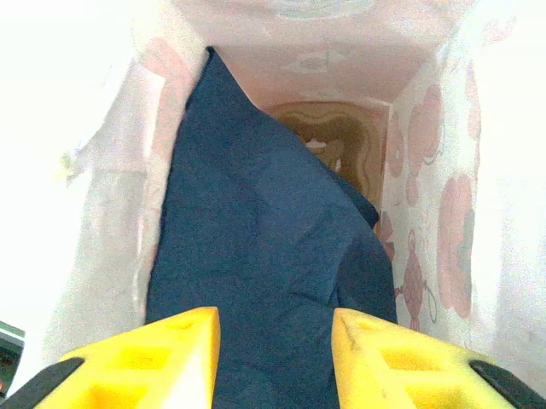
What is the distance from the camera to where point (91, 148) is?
9.1cm

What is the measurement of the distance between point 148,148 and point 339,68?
0.394ft

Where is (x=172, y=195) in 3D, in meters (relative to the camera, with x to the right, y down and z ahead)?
(-0.044, -0.004, 0.151)

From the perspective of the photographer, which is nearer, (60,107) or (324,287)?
(324,287)

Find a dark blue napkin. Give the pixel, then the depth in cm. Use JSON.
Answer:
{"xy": [256, 230], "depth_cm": 17.8}

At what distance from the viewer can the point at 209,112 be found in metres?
0.165

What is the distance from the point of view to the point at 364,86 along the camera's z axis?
8.89 inches

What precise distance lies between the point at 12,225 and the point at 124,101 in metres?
0.391

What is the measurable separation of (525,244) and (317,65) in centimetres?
13.8

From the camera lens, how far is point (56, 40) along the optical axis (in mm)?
372

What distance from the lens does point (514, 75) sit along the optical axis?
0.090m

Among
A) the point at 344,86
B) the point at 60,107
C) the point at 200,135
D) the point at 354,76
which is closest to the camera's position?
the point at 200,135

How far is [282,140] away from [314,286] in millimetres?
87

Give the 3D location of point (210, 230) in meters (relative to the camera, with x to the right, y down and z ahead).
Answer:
(-0.029, 0.012, 0.161)

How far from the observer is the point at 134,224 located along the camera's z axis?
0.402 feet

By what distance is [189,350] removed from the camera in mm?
67

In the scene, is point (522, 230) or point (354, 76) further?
point (354, 76)

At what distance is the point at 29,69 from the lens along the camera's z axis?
0.381 metres
